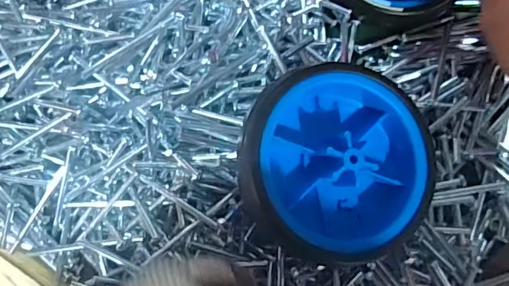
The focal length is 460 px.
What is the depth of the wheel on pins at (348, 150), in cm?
31.9
